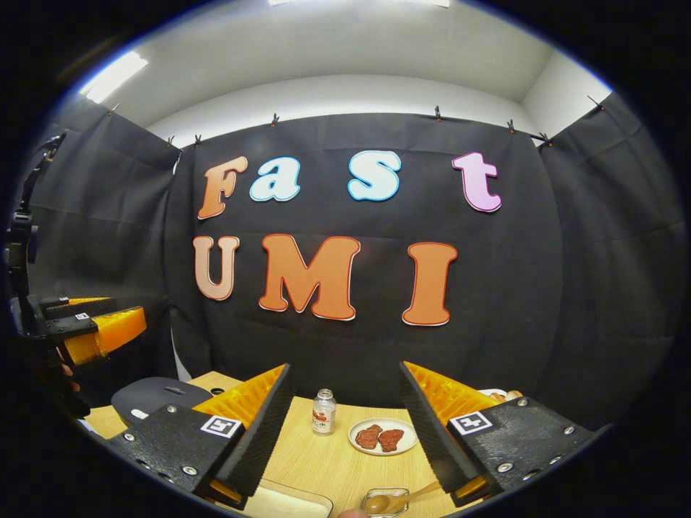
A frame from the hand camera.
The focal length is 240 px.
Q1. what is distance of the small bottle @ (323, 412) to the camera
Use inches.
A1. 17.4 inches.

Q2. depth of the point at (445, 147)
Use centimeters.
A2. 68.4 centimeters.

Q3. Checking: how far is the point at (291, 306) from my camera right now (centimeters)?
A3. 74.0 centimeters.

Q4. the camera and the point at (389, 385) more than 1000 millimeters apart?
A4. No.

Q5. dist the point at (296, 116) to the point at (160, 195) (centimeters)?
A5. 76.3 centimeters.

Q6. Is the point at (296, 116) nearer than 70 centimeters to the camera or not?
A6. No.

